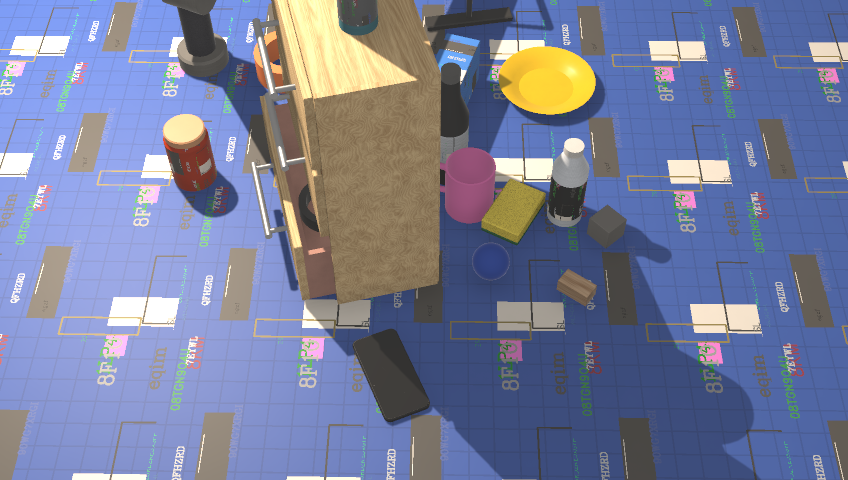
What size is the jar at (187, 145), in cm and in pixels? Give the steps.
Real size ≈ 12.6 cm
Endpoints: (180, 115), (199, 190)
Apparent size = √((199 - 180)² + (190 - 115)²) = 77 px
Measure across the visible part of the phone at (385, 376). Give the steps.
Real size ≈ 6.8 cm
Endpoints: (369, 384), (412, 365)
Apparent size = √((412 - 369)² + (384 - 365)²) = 47 px
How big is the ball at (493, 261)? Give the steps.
Real size ≈ 5.5 cm
Endpoints: (472, 261), (509, 261)
Apparent size = 509 - 472 = 37 px
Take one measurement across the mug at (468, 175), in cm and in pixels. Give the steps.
Real size ≈ 11.7 cm
Endpoints: (468, 148), (468, 222)
Apparent size = 222 - 148 = 74 px
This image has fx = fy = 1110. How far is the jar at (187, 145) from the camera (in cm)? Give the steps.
Distance = focal length × real size / apparent size = 1110 × 12.6 / 77 = 181.6 cm
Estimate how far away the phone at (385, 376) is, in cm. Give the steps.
Distance = focal length × real size / apparent size = 1110 × 6.8 / 47 = 160.6 cm
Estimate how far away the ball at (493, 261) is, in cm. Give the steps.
Distance = focal length × real size / apparent size = 1110 × 5.5 / 37 = 165.0 cm
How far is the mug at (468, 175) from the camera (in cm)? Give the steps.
Distance = focal length × real size / apparent size = 1110 × 11.7 / 74 = 175.5 cm
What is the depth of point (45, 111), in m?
1.920
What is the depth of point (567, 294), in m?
1.673
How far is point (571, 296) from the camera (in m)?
1.669
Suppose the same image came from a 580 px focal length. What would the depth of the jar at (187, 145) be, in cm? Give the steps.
Distance = focal length × real size / apparent size = 580 × 12.6 / 77 = 94.9 cm
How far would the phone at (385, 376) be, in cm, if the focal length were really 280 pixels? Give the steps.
Distance = focal length × real size / apparent size = 280 × 6.8 / 47 = 40.5 cm
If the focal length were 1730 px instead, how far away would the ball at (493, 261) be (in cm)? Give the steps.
Distance = focal length × real size / apparent size = 1730 × 5.5 / 37 = 257.2 cm
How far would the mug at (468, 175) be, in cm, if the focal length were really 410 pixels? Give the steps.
Distance = focal length × real size / apparent size = 410 × 11.7 / 74 = 64.8 cm
